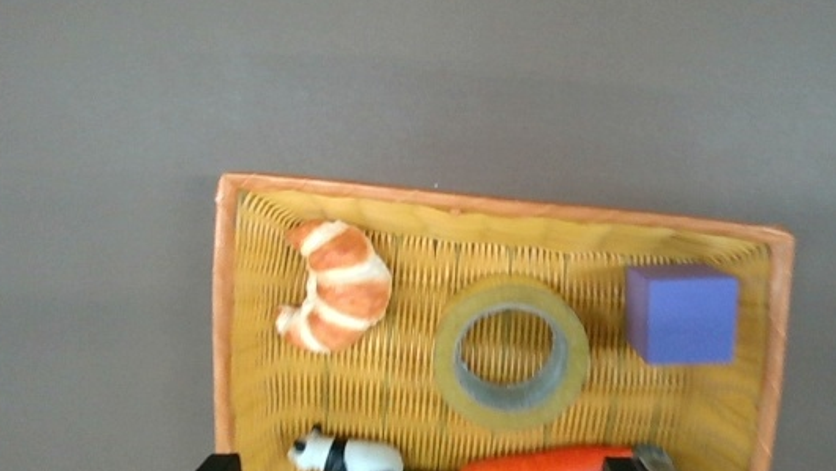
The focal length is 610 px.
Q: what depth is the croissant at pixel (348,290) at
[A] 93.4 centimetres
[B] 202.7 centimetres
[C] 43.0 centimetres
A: C
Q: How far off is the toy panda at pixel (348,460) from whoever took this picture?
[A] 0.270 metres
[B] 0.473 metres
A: B
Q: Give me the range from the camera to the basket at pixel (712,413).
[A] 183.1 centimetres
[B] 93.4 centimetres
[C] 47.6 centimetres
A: C
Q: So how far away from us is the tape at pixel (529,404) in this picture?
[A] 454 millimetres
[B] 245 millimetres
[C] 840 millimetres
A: A
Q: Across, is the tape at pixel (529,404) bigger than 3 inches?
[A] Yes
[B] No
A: A
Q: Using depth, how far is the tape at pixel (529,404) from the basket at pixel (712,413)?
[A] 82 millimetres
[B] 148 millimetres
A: B
